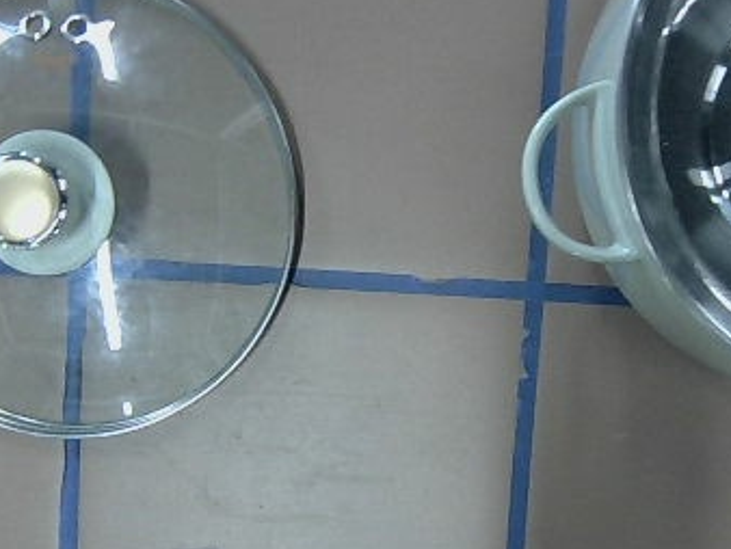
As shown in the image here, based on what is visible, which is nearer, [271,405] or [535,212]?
[535,212]

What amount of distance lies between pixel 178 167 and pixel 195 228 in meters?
0.032

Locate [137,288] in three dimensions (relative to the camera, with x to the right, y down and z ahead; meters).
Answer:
(-0.119, 0.008, 0.542)

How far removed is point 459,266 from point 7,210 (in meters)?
0.218

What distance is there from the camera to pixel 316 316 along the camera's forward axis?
534 mm

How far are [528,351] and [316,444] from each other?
12.3cm

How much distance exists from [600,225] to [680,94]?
0.078 metres

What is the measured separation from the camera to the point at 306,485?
21.21 inches

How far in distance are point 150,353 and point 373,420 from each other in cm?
12.2

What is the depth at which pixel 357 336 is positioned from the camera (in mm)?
532

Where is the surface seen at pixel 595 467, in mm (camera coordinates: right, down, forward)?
(121, 102, 523)

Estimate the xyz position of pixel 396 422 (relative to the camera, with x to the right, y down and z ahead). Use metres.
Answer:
(0.017, 0.078, 0.532)

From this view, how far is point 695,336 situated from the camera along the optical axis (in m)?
0.409

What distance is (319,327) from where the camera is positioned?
53.4cm

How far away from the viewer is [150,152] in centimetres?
53.8

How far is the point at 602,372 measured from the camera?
52.0 centimetres

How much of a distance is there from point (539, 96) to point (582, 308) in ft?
0.364

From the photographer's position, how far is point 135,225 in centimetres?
54.0

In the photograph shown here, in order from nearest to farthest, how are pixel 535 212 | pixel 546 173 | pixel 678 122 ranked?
pixel 535 212 < pixel 678 122 < pixel 546 173

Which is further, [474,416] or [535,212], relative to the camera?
[474,416]

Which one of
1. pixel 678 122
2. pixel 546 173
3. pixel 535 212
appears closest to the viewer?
pixel 535 212

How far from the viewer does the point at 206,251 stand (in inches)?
21.15
